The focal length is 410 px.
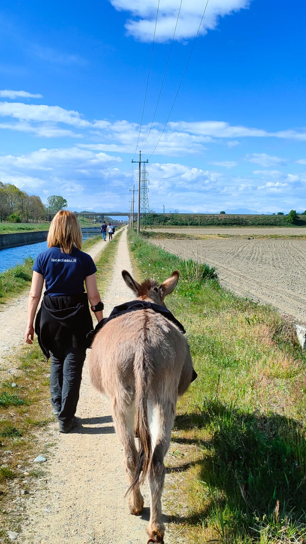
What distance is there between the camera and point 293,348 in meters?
7.46

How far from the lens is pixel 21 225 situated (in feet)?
255

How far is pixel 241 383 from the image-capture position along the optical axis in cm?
537

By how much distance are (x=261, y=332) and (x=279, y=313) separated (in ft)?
8.56

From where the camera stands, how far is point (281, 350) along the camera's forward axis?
7.01 m

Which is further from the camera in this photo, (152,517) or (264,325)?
(264,325)

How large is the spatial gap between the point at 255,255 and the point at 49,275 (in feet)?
119

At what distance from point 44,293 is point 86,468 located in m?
2.06

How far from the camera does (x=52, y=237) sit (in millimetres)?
4657

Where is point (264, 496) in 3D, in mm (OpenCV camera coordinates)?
(901, 1812, 3190)

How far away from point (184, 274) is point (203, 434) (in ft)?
33.4

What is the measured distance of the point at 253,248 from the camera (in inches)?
1850

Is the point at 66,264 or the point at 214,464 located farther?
the point at 66,264

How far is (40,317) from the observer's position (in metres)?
4.69

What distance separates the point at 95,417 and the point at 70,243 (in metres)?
2.39

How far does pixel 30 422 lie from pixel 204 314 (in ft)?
17.8

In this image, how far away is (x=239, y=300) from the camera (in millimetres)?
11472

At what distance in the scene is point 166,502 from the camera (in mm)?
3468

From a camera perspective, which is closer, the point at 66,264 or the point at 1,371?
the point at 66,264

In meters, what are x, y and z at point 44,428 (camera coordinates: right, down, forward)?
(-1.35, 1.95, 4.84)

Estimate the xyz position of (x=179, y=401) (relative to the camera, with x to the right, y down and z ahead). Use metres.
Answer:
(0.36, 1.75, 5.42)

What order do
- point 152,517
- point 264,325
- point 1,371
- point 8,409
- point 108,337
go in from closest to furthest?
1. point 152,517
2. point 108,337
3. point 8,409
4. point 1,371
5. point 264,325

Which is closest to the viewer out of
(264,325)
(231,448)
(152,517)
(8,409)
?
(152,517)
